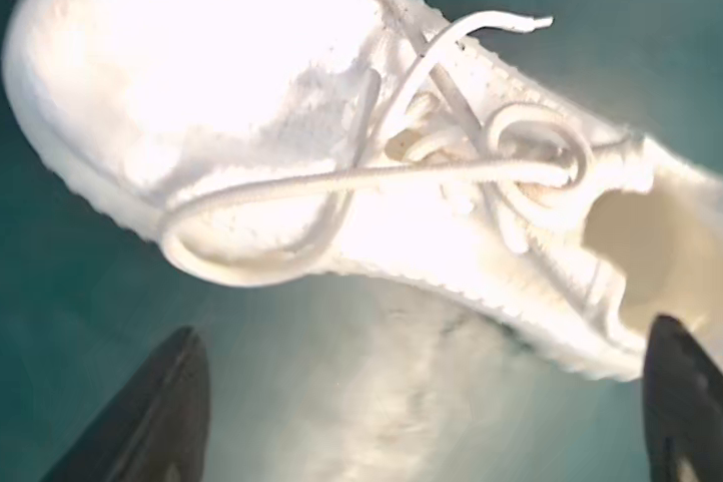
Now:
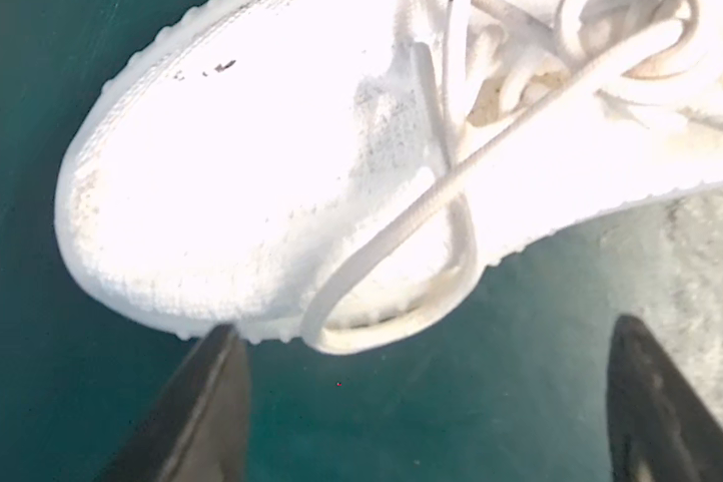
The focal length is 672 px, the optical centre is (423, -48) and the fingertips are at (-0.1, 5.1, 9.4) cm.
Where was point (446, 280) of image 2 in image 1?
[278, 258]
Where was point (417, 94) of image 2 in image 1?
[349, 106]
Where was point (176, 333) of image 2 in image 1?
[43, 156]
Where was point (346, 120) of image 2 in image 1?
[282, 88]
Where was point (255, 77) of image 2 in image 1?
[238, 8]
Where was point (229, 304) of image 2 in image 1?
[117, 159]
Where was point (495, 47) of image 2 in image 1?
[427, 111]
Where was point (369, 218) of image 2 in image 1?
[266, 166]
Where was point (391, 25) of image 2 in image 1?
[359, 44]
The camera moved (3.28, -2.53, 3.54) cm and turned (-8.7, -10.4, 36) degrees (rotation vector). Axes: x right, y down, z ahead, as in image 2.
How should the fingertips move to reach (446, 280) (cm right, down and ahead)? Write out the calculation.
In image 1: (278, 258)
Lens distortion: small
With the camera's turn undone = (278, 258) rotated by (8.7, 10.4, -36) degrees = (564, 137)
Shift in y = 137 - 280 = -143 px
Pixels from centre = 137 - (-48) = 185 px
Depth = (focal length * move down - pixels from centre * move ahead) / shift = (672 * (-2.53) - 185 * 3.54) / (-143) = (-1700.16 - 654.9) / (-143) = -2355.06 / (-143) = 16.5 cm
Right of the camera ≈ 0.6 cm
Down from the camera ≈ 7.4 cm
From the fingertips = (right, down, depth) - fingertips = (0.6, 7.4, 16.5) - (-0.1, 5.1, 9.4) = (0.7, 2.3, 7.1) cm
Between the fingers? no
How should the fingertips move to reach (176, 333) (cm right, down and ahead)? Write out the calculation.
In image 1: (43, 156)
Lens distortion: small, but non-square pixels can throw off triangulation
Depth ≈ 16.5 cm
Right of the camera ≈ -6.0 cm
Down from the camera ≈ 8.7 cm
From the fingertips = (right, down, depth) - fingertips = (-6.0, 8.7, 16.5) - (-0.1, 5.1, 9.4) = (-5.9, 3.6, 7.1) cm
Between the fingers? no
